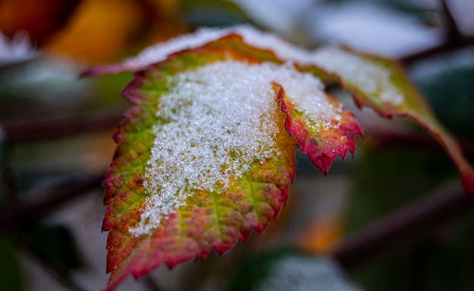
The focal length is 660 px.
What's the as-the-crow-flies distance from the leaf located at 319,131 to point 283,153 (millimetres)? It comes to 9 mm.
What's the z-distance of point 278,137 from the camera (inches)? The depth is 5.7 in.
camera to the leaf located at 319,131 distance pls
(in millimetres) I'd estimate 144 mm.
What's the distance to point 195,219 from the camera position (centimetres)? 13.7 cm, roughly.
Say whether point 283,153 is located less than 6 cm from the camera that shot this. no
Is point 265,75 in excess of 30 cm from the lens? no
